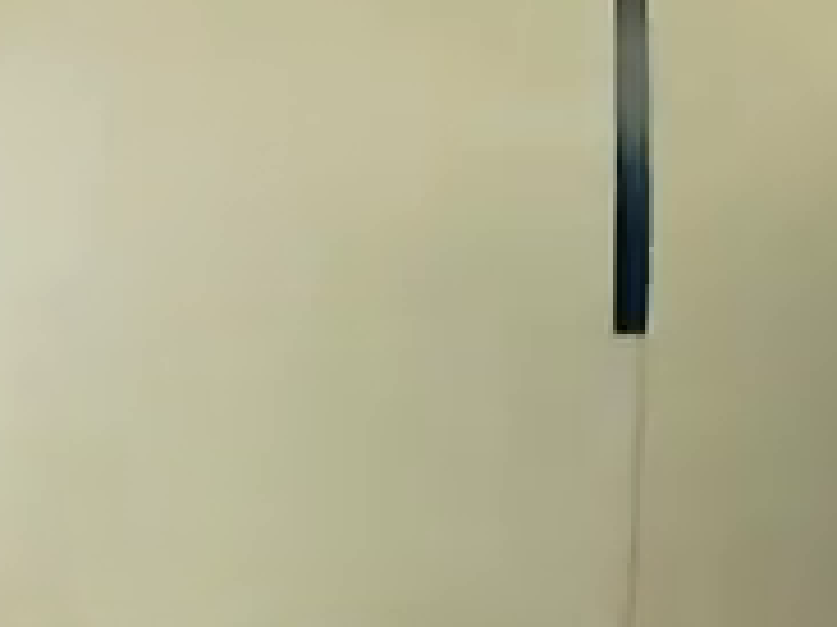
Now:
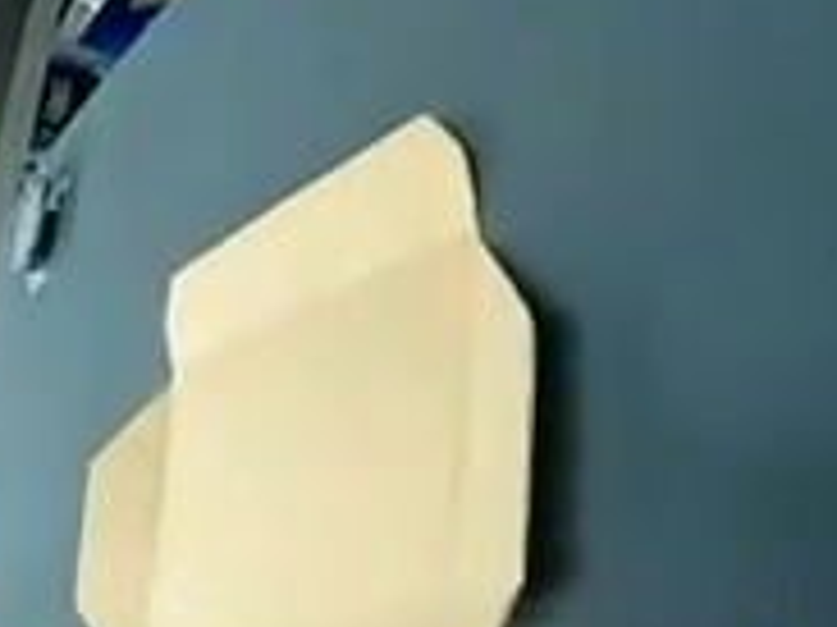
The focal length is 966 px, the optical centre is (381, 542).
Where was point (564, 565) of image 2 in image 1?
out of view
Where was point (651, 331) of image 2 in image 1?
out of view
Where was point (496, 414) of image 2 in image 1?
out of view
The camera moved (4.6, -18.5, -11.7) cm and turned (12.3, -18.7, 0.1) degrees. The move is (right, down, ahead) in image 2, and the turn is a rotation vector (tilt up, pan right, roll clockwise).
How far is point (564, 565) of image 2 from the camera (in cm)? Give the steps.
Match in image 1: out of view, so can't triangulate
Estimated depth ≈ 20.8 cm
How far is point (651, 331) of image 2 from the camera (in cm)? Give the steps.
Match in image 1: out of view, so can't triangulate
Estimated depth ≈ 19.6 cm
